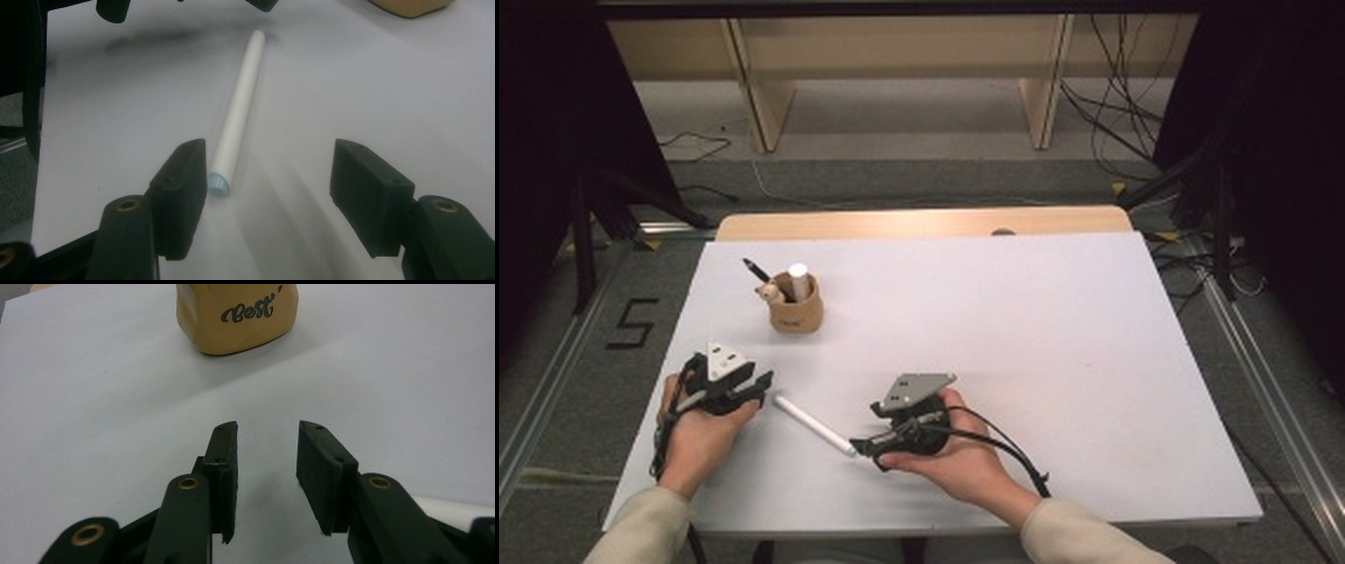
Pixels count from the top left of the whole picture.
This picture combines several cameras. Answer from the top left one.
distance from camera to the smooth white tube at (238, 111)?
6.1 inches
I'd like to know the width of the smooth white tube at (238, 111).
0.5 inches
